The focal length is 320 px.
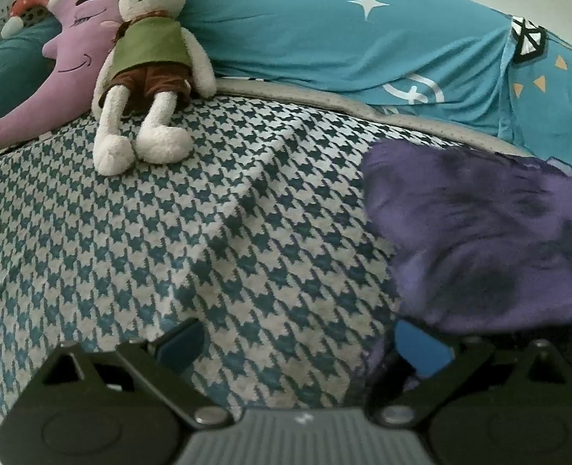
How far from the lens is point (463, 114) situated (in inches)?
13.09

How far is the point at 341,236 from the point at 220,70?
0.34m

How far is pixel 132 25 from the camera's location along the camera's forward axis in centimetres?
33.5

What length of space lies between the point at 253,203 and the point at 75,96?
0.34 m

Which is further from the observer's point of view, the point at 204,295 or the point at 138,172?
the point at 138,172

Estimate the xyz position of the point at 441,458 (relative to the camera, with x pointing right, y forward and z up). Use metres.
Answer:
(0.028, 0.041, -0.041)

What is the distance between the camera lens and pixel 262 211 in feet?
0.85

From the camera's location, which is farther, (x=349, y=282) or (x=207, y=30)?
(x=207, y=30)

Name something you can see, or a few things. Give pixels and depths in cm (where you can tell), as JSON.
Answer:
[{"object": "purple floral garment", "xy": [501, 244]}, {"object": "houndstooth bedspread", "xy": [170, 227], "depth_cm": 25.3}, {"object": "purple moon pillow", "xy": [47, 95]}, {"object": "teal quilt", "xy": [340, 36], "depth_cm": 34.9}, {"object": "rabbit plush", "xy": [149, 61], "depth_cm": 32.2}]

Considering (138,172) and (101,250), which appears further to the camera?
(138,172)

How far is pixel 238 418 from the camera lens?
59 mm

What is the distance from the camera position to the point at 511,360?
0.238 ft

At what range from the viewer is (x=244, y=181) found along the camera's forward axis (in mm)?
269

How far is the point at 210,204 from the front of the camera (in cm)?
26.8

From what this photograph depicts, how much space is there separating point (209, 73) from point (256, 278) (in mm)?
299

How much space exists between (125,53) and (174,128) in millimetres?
169

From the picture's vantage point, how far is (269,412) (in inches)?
2.40

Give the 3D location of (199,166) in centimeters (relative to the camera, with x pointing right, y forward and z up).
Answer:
(-8.6, 30.1, 6.6)
